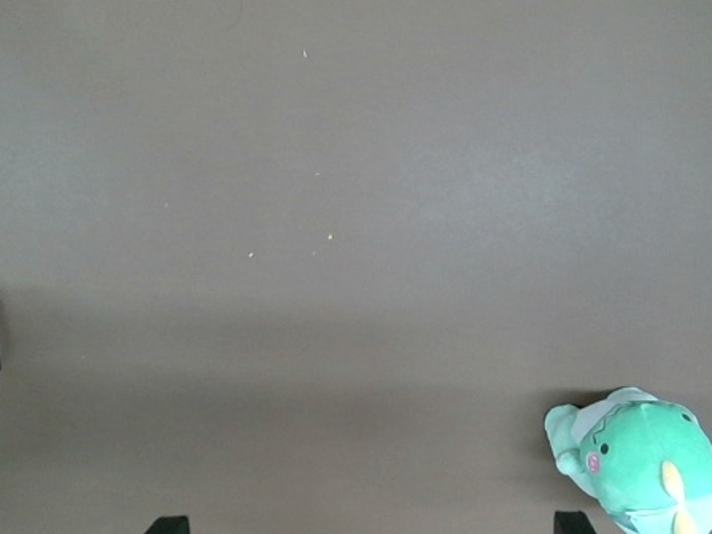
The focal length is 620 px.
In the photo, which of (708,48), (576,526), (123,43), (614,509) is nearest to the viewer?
(576,526)

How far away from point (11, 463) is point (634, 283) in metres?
0.67

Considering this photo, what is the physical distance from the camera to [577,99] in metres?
0.58

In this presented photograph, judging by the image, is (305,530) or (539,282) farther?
(305,530)

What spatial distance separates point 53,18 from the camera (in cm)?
64.3

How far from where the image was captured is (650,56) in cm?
57.2

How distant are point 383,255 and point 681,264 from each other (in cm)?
29.3

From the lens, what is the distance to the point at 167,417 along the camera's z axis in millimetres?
650

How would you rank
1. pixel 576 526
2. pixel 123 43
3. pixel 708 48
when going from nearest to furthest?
pixel 576 526, pixel 708 48, pixel 123 43

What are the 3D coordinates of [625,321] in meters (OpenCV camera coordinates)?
(0.267, 0.054, 0.586)

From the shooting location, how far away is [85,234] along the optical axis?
0.65m

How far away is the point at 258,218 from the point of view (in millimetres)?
629

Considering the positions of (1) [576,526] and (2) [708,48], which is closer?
(1) [576,526]

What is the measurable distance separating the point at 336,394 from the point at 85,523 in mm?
307

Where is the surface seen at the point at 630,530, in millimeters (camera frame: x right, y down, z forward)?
(207, 199, 436)

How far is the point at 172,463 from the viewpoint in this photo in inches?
25.65

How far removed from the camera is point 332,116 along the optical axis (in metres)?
0.61

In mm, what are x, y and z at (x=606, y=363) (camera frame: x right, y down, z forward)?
(250, 96, 590)

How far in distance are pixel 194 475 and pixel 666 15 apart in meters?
0.66

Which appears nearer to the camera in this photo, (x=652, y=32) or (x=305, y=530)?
(x=652, y=32)

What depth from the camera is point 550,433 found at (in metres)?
0.57

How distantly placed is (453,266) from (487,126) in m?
0.14

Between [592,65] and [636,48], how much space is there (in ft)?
0.15
